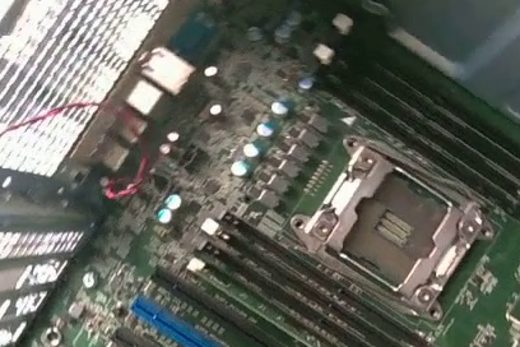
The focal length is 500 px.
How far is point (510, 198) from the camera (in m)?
0.293
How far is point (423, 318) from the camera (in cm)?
29.3
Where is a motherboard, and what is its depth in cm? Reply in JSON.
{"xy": [342, 228], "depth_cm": 28.4}
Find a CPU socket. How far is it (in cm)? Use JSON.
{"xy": [402, 231], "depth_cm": 29.3}
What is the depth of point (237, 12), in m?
0.292
